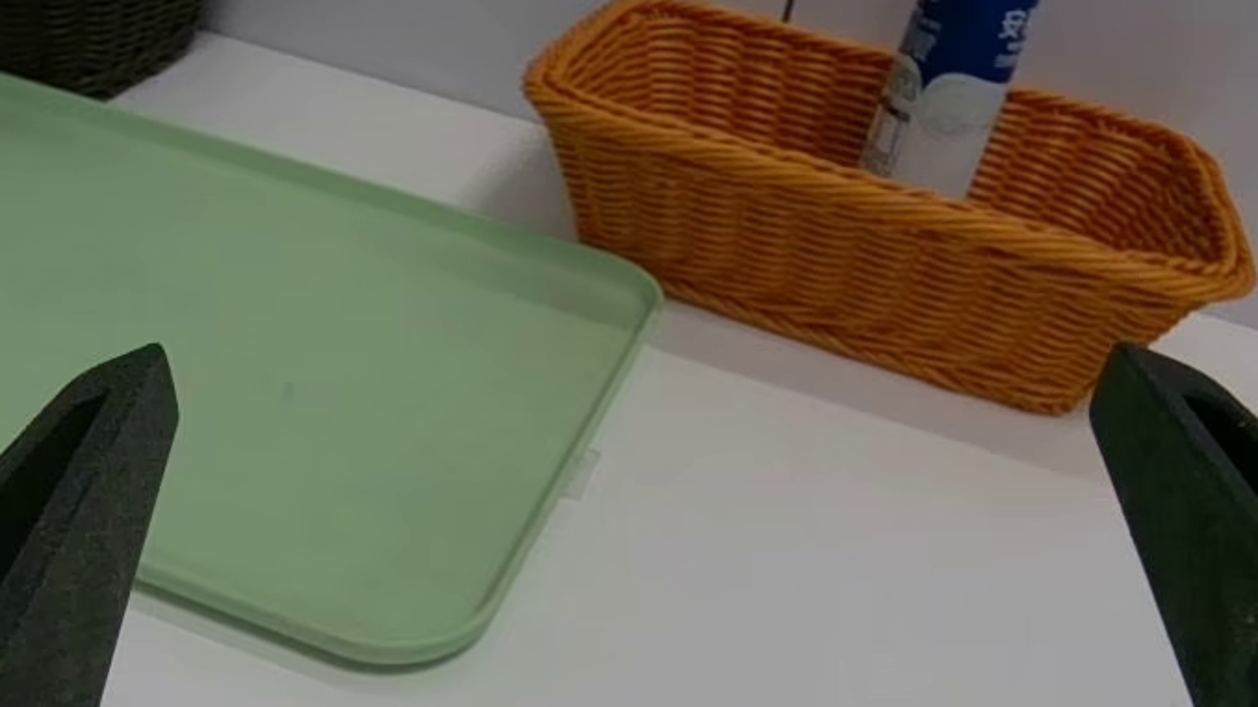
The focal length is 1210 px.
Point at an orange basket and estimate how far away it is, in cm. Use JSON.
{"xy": [841, 247], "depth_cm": 47.7}
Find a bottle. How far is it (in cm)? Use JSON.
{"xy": [965, 34], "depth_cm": 47.8}
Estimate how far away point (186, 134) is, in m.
0.563
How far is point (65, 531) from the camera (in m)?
0.090
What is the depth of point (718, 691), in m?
0.345
